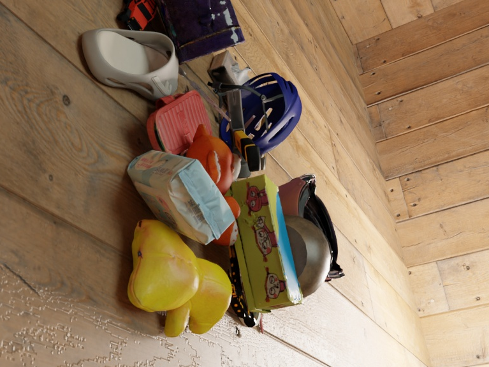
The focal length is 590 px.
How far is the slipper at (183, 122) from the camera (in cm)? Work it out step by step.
Edge pixels: (146, 125), (211, 125)
Physical size across the view ≈ 11.0 cm
Size in the image = 211 - 146 = 65 px
Distance = focal length × physical size / size in the image = 590 × 11.0 / 65 = 99.8 cm
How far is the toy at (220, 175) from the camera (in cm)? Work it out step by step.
Edge pixels: (198, 125), (235, 240)
Physical size across the view ≈ 19.5 cm
Size in the image = √((235 - 198)² + (240 - 125)²) = 121 px
Distance = focal length × physical size / size in the image = 590 × 19.5 / 121 = 95.1 cm
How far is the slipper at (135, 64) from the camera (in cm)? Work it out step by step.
Edge pixels: (86, 64), (178, 64)
Physical size across the view ≈ 15.2 cm
Size in the image = 178 - 86 = 92 px
Distance = focal length × physical size / size in the image = 590 × 15.2 / 92 = 97.5 cm
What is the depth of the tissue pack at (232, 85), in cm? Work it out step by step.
Edge pixels: (213, 56), (244, 129)
Physical size across the view ≈ 18.4 cm
Size in the image = √((244 - 213)² + (129 - 56)²) = 79 px
Distance = focal length × physical size / size in the image = 590 × 18.4 / 79 = 137.4 cm
